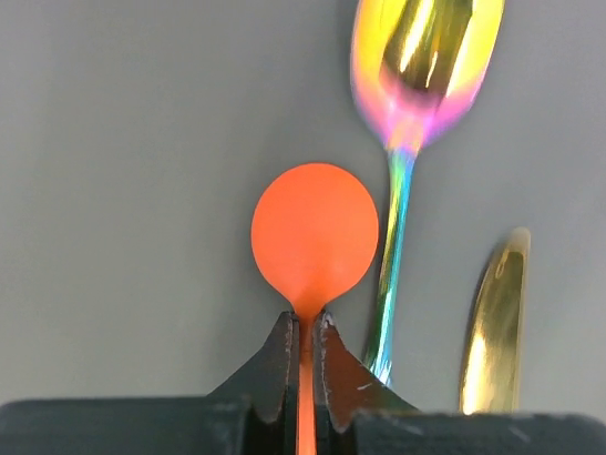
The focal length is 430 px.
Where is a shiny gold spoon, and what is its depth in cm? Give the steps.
Location: (492, 357)
Edges: (472, 318), (520, 322)
Apparent size = √((520 − 472)² + (322 − 318)²) = 48 px
Real size ≈ 1.8 cm
Distance = focal length × real size ÷ apparent size = 430 × 1.8 ÷ 48 = 16.1 cm
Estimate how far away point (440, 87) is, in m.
0.129
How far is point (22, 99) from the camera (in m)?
0.141
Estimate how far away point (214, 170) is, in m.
0.145
